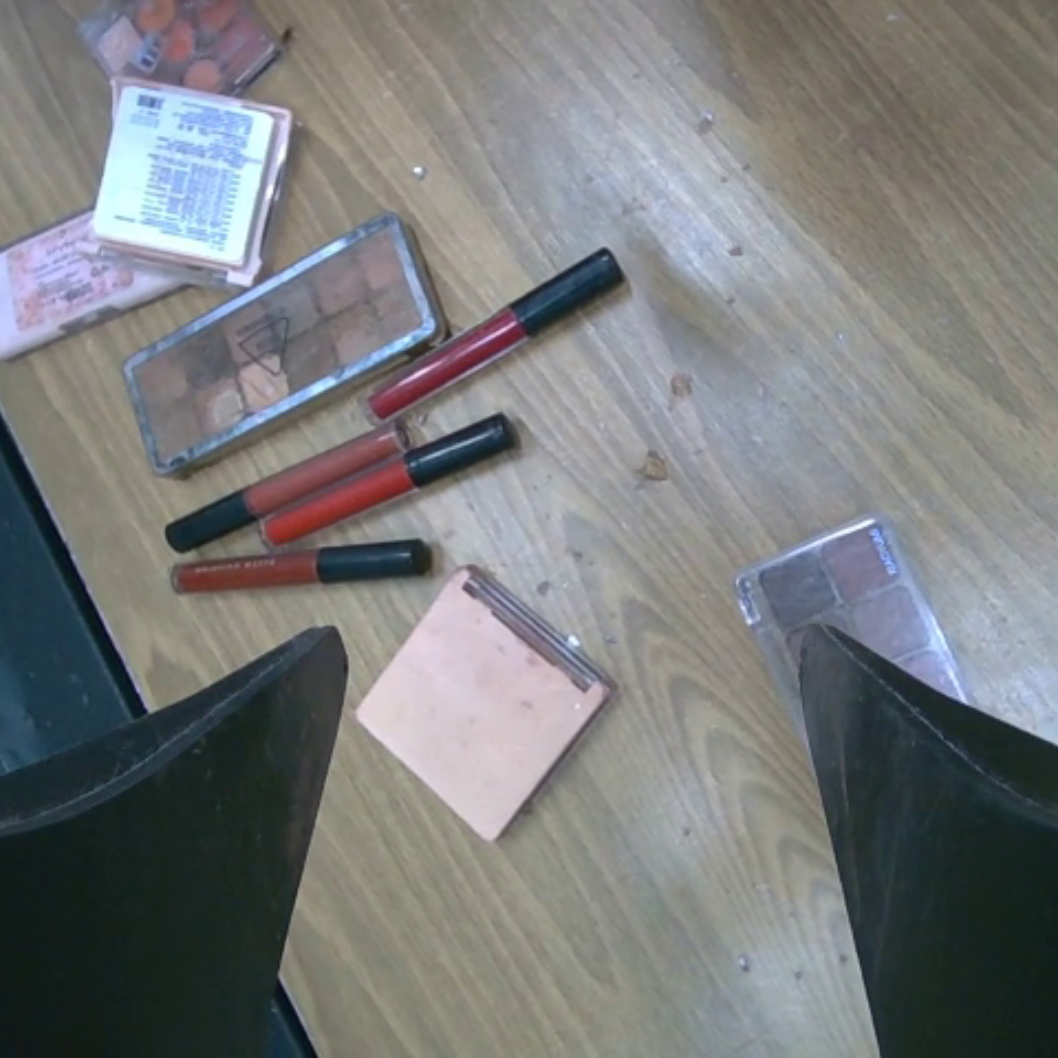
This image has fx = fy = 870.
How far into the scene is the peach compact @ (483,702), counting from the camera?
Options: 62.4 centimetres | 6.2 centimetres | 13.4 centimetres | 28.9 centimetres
28.9 centimetres
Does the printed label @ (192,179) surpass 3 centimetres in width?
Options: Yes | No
Yes
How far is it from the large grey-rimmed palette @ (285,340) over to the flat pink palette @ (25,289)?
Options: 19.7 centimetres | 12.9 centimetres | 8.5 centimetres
12.9 centimetres
